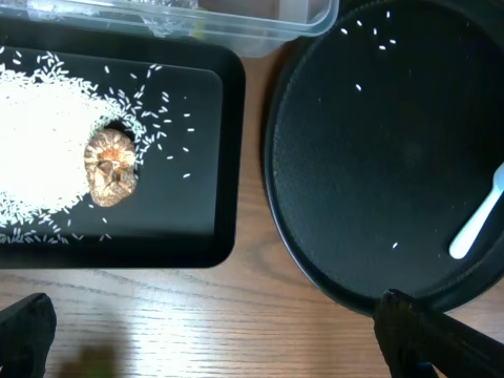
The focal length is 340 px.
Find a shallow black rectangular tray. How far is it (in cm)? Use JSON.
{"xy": [172, 230], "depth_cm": 32.4}
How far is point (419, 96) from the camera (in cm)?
36.5
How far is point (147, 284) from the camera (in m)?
0.323
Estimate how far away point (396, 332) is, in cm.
8.6
